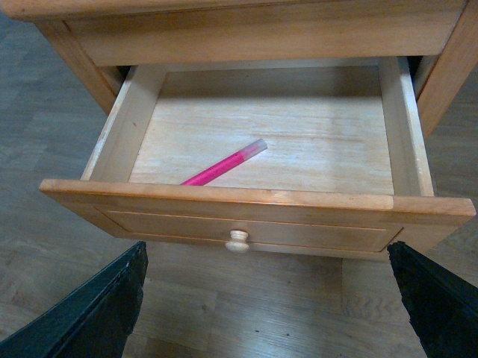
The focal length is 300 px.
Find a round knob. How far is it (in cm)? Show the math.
Pixel: (237, 239)
Endpoints: (237, 230), (237, 251)
Apparent span = 251 - 230 = 21 px
Actual span ≈ 2.0 cm
Depth = focal length × actual span / apparent span = 300 × 2.0 / 21 = 28.6 cm
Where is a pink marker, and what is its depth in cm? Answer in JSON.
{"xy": [222, 165], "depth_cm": 37.6}
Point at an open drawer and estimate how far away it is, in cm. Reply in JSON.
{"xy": [314, 232], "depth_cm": 27.7}
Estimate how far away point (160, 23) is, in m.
0.290
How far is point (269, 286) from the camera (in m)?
0.591
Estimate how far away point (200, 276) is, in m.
0.622
